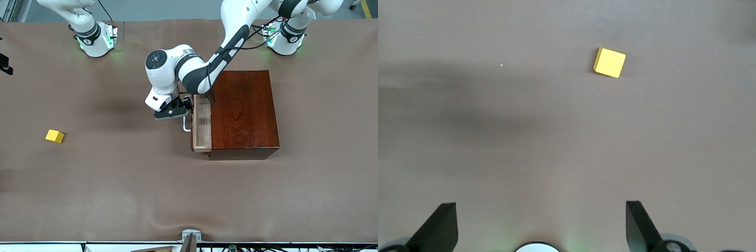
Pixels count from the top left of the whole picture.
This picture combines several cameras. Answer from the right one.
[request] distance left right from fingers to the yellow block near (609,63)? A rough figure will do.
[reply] 0.11 m to the right
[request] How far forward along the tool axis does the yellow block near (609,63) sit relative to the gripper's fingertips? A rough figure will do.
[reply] roughly 0.43 m
